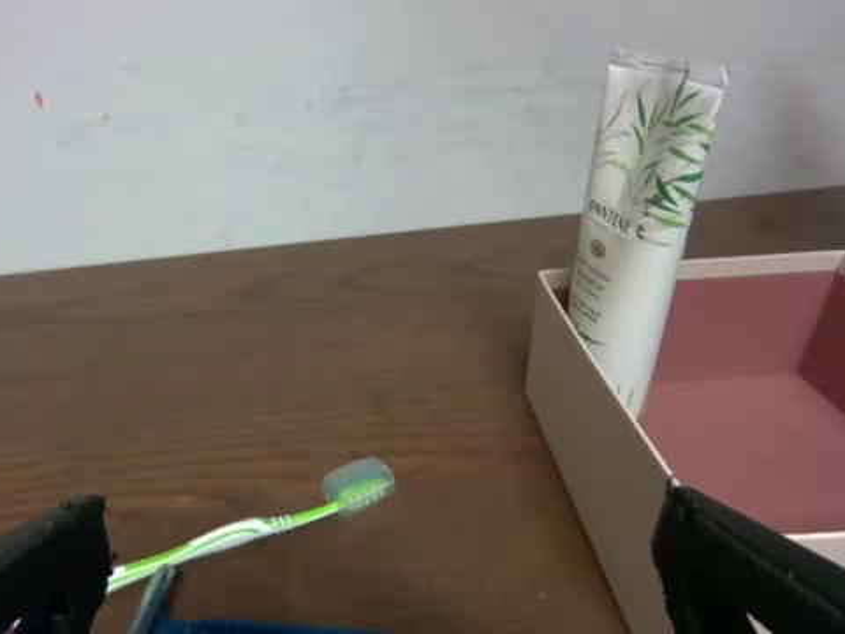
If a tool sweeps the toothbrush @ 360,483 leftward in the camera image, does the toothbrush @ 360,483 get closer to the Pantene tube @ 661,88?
No
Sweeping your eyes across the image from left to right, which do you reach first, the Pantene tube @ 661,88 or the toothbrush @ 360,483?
The toothbrush
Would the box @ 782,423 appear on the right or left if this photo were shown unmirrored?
Right
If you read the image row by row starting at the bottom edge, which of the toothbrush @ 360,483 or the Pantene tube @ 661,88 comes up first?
The toothbrush
